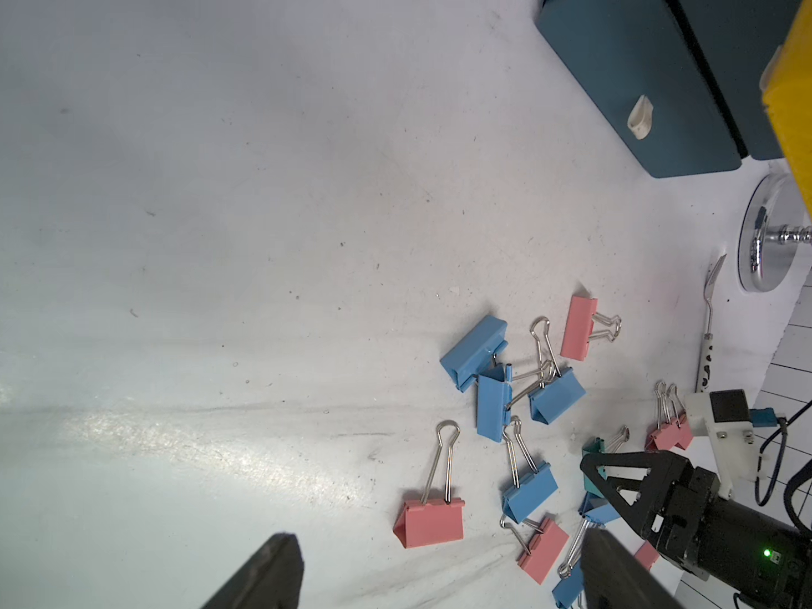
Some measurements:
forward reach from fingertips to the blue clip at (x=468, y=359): 160 mm
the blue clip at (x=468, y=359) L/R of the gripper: right
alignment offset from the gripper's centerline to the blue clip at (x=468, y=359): right by 27 mm, down by 42 mm
